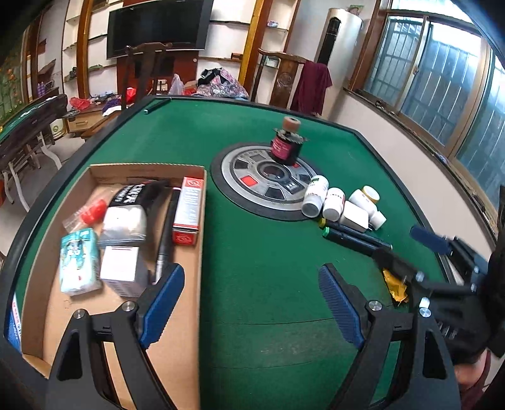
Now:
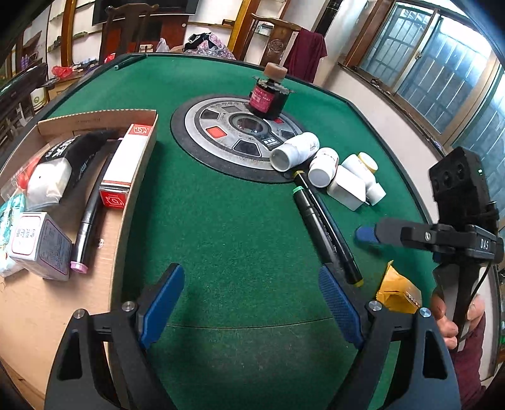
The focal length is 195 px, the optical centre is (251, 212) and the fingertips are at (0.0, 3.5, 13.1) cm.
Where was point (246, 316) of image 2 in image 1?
[284, 315]
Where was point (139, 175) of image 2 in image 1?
[202, 220]
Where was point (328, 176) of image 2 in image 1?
[337, 212]
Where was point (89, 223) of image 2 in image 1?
[165, 254]
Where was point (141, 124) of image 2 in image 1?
[194, 178]
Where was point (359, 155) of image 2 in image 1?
[363, 188]
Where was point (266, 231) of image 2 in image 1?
[295, 256]
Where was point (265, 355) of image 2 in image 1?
[297, 343]
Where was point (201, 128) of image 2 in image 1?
[236, 178]
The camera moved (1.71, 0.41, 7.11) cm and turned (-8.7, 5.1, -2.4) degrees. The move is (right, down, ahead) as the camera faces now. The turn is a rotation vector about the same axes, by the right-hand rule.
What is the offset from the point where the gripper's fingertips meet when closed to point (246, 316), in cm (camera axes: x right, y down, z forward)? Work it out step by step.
Match in image 1: (284, 315)
Lens distortion: too large to triangulate
Estimated depth ≈ 13.1 cm
Right of the camera ≈ -0.4 cm
Down from the camera ≈ 7.8 cm
Offset = (right, down, depth) - fingertips = (-0.4, 7.8, 13.1) - (0.0, 3.5, 13.1) = (-0.4, 4.3, 0.0) cm
Between the fingers? no
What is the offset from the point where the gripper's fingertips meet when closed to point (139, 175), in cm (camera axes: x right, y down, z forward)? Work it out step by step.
Match in image 1: (202, 220)
Lens distortion: too large to triangulate
Estimated depth ≈ 14.6 cm
Right of the camera ≈ -9.7 cm
Down from the camera ≈ -3.2 cm
Offset = (right, down, depth) - fingertips = (-9.7, -3.2, 14.6) - (0.0, 3.5, 13.1) = (-9.7, -6.7, 1.5) cm
Between the fingers? no
